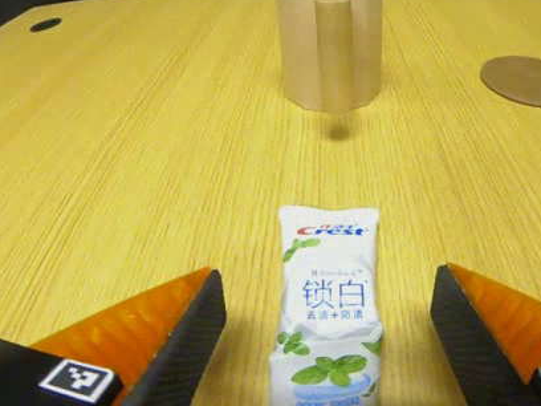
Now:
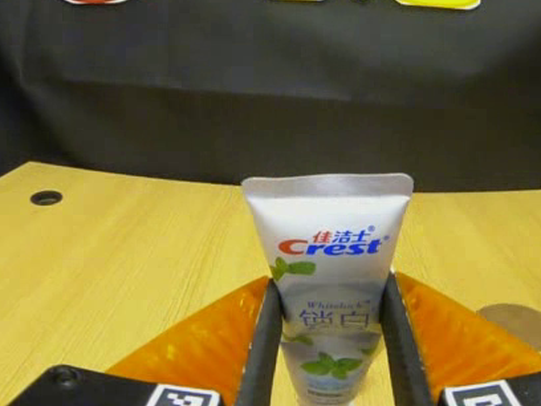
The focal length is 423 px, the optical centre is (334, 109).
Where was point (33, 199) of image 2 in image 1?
[33, 29]
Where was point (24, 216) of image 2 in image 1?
[21, 45]
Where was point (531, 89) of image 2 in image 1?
out of view
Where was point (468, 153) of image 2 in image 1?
out of view
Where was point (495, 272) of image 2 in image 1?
[507, 32]
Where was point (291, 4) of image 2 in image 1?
out of view
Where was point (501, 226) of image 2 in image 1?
[516, 2]
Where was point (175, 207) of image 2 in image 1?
[171, 8]
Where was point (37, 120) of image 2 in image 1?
out of view
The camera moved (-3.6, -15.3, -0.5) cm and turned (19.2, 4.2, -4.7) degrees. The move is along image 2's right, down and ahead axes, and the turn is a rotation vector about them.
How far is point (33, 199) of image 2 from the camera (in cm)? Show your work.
In image 1: (33, 29)
Lens distortion: too large to triangulate
Depth by eye ≈ 51.3 cm
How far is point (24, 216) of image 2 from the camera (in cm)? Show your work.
In image 1: (21, 45)
Lens distortion: too large to triangulate
Depth by eye ≈ 46.1 cm
